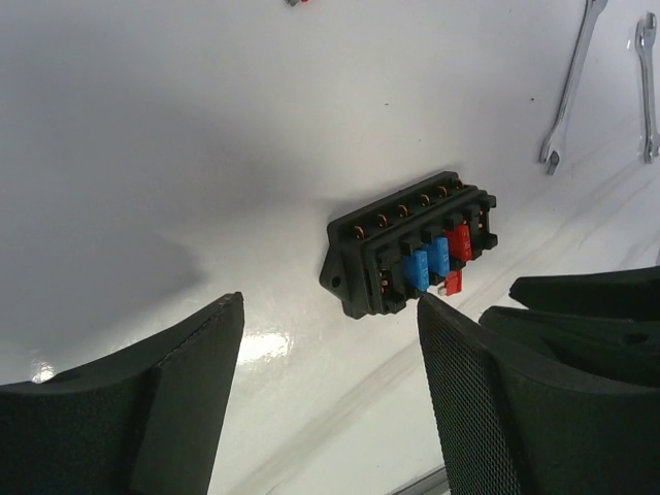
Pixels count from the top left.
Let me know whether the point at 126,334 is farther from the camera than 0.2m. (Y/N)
N
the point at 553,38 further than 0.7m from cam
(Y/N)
N
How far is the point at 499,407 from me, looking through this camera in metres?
~0.079m
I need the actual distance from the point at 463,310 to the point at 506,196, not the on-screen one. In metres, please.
~0.088m
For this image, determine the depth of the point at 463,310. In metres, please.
~0.284m
